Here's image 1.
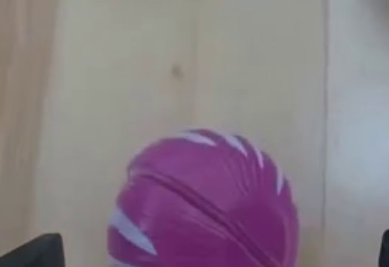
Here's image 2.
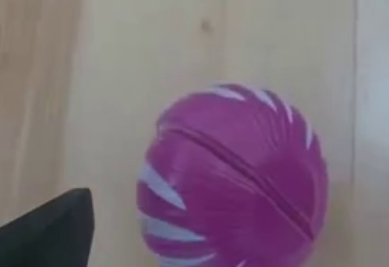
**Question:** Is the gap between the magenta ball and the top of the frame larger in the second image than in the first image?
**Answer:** No.

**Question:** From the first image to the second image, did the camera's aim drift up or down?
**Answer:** Down.

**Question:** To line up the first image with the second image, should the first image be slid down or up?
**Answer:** Up.

